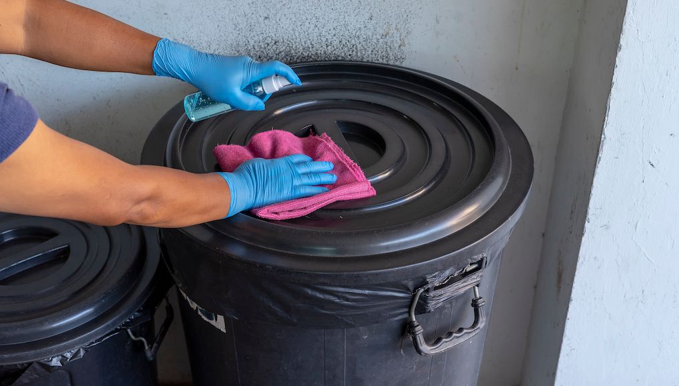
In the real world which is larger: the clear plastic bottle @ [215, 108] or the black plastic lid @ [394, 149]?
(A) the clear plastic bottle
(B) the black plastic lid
(B)
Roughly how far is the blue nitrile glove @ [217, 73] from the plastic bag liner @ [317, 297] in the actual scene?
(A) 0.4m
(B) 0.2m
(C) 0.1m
(A)
